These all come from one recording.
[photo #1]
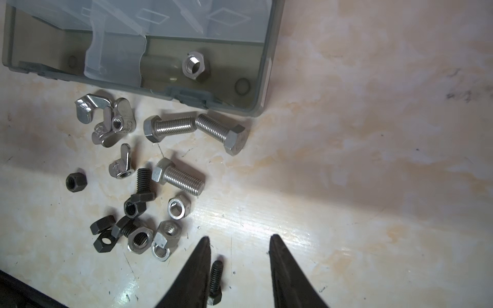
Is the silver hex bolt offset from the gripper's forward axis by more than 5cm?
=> No
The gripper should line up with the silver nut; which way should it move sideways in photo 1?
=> Left
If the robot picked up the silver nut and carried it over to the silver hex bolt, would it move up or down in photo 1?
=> Up
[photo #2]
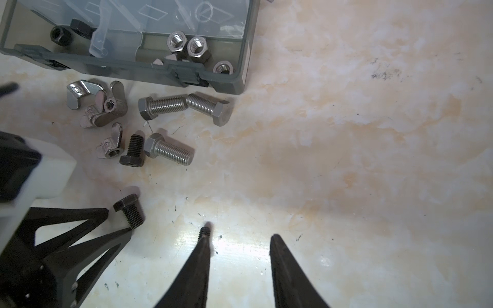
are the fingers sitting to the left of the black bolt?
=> No
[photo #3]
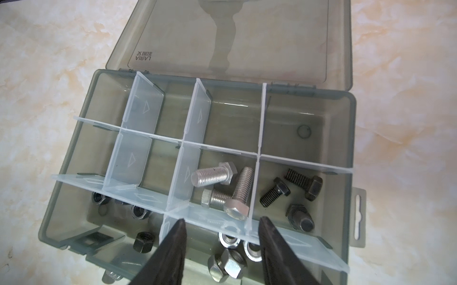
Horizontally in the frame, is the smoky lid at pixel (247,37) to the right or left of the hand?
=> Right
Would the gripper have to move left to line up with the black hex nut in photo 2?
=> Yes
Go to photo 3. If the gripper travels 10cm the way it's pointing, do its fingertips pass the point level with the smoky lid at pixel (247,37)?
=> No
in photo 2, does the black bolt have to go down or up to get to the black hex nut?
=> Up
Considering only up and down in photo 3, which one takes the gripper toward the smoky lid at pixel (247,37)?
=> Up
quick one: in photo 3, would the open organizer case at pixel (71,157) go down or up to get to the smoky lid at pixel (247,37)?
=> Up
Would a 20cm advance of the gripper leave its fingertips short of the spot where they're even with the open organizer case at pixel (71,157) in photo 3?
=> No
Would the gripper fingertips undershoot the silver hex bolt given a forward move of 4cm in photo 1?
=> Yes
